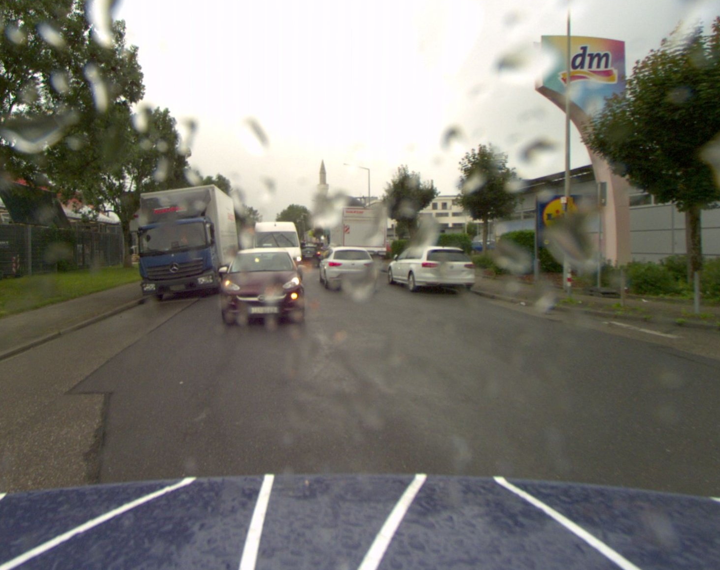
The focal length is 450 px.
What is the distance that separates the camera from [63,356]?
6.64 m

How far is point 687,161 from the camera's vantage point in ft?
43.0

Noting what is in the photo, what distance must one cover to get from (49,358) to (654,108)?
570 inches

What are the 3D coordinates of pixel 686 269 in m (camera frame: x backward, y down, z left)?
(-14.91, -0.53, -8.86)

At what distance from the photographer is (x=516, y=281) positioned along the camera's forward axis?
1814 cm

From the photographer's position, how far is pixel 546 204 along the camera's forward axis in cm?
1685

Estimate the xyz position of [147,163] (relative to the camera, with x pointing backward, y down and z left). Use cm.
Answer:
(-2095, -619, 1102)

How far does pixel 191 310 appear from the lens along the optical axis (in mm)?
11263

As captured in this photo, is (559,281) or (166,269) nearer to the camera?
(166,269)

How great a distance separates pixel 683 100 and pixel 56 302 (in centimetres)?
1762

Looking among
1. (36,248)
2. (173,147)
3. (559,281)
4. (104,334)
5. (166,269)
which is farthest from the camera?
(173,147)

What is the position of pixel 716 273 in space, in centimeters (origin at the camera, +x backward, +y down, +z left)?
(-1144, -32, -736)

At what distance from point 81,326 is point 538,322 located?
32.3 feet

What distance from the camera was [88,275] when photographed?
20.9 m

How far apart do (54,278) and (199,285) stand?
1092cm

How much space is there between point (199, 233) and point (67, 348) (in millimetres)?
7171

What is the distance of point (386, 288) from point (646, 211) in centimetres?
1327

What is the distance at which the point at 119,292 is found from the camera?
1567cm

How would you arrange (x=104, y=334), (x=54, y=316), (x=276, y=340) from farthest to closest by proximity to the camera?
(x=54, y=316) > (x=104, y=334) > (x=276, y=340)

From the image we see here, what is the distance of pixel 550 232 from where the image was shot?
16944 millimetres

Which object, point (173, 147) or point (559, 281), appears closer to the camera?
point (559, 281)

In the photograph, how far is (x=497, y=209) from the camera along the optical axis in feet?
80.5
